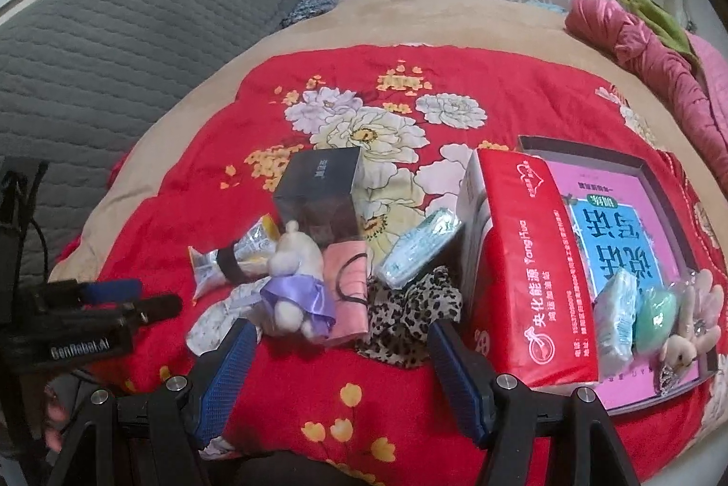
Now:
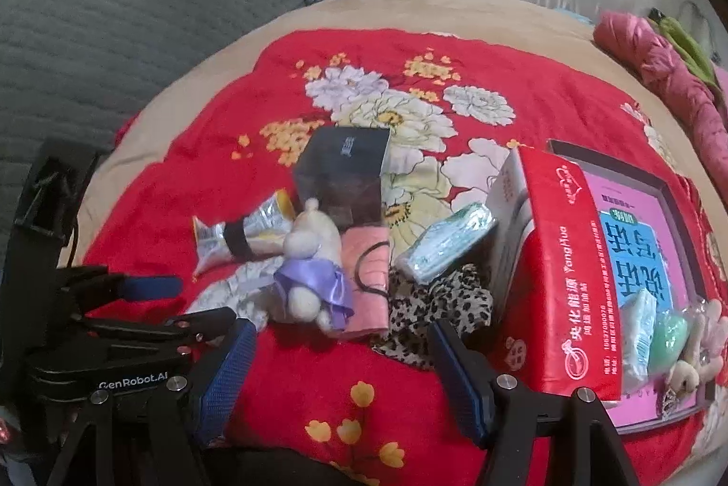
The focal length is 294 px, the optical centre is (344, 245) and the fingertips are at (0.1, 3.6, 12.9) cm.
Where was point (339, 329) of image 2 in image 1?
[322, 336]
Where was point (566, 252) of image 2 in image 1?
[526, 244]
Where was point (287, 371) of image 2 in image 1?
[280, 378]
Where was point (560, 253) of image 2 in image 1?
[519, 246]
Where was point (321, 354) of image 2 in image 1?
[310, 361]
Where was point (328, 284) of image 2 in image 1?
[309, 296]
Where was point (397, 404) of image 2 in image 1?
[385, 402]
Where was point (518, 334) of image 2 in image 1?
[483, 326]
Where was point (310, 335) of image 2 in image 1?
[298, 344]
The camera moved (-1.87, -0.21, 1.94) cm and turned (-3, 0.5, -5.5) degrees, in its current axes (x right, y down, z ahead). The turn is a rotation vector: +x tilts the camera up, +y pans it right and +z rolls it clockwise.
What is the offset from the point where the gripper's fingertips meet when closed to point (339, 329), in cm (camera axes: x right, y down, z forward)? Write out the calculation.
Same point in image 1: (322, 336)
Lens distortion: small
With the camera's turn undone = (322, 336) rotated by (3, -0.5, 5.5) degrees = (312, 317)
Disparity in x = 312 - 339 = -27 px
Pixels from centre = 312 - 344 = -32 px
Depth = (focal length * move right - pixels from centre * move ahead) / disparity = (294 * (-1.87) - (-32) * 1.94) / (-27) = (-549.78 - (-62.08)) / (-27) = -487.7 / (-27) = 18.1 cm
Right of the camera = (x - centre x) * depth / focal length = (339 - 344) * 18.1 / 294 = -0.3 cm
Down from the camera = (y - centre y) * depth / focal length = (329 - 245) * 18.1 / 294 = 5.2 cm
Offset = (right, down, depth) - fingertips = (-0.3, 5.2, 18.1) - (0.1, 3.6, 12.9) = (-0.4, 1.6, 5.2) cm
Between the fingers? no
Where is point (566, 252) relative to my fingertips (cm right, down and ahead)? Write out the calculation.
Same point in image 1: (526, 244)
Lens distortion: too large to triangulate
Depth ≈ 13.0 cm
Right of the camera ≈ 12.4 cm
Down from the camera ≈ 0.4 cm
Offset = (right, down, depth) - fingertips = (12.4, 0.4, 13.0) - (0.1, 3.6, 12.9) = (12.3, -3.2, 0.1) cm
Between the fingers? no
